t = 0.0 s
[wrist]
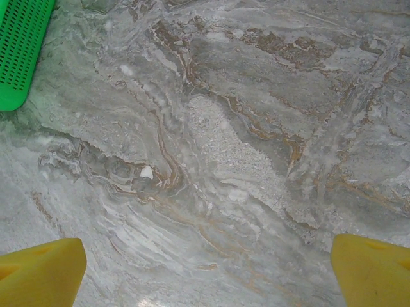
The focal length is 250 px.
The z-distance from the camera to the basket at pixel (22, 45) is 17.6 inches.
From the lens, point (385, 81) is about 10.7 inches away.
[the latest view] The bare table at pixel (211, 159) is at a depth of 12.7 inches.
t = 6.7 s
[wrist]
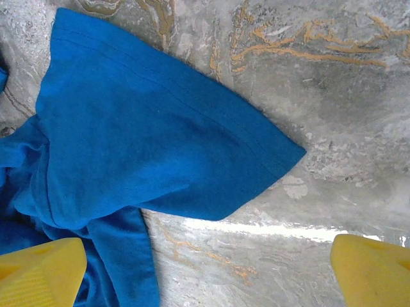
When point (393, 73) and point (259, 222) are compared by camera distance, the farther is point (259, 222).
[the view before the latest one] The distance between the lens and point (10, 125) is 18.9 inches.
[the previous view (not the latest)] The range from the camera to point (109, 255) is 13.5 inches.
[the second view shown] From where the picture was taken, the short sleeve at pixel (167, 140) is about 5.8 inches away.
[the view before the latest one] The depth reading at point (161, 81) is 14.9 inches.
